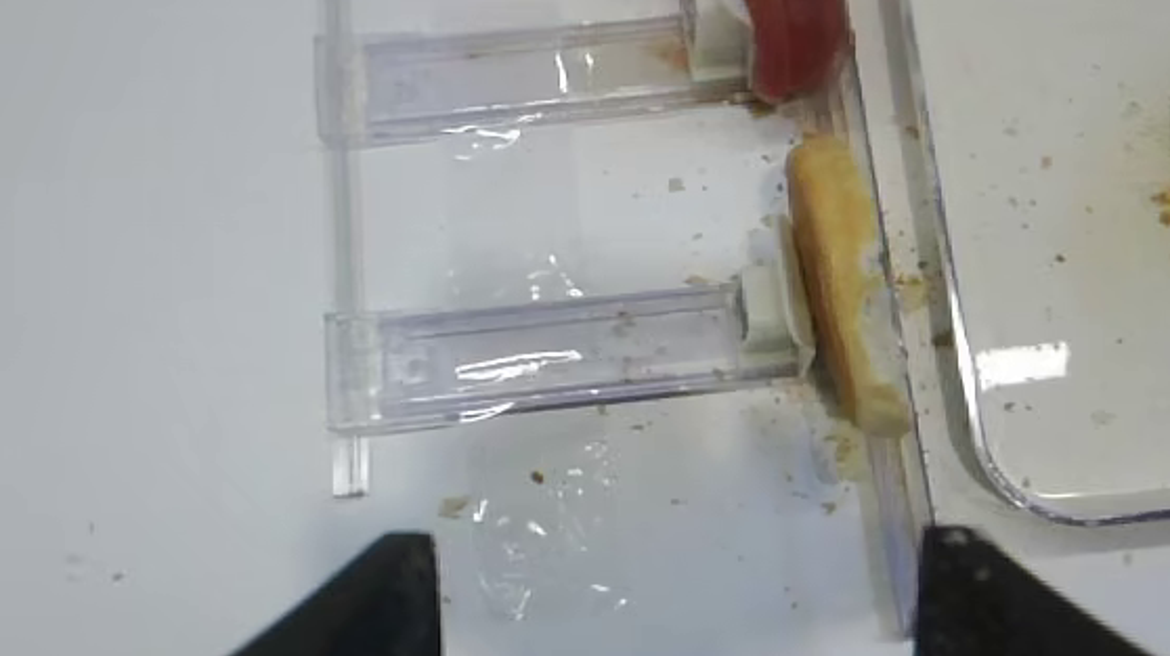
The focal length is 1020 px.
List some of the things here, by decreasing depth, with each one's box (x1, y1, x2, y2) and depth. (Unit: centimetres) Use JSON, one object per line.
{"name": "clear plastic rail", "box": [321, 17, 751, 145], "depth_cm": 36.3}
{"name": "clear plastic rail", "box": [327, 266, 805, 434], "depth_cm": 33.8}
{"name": "bread bun", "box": [788, 136, 910, 438], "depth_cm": 25.3}

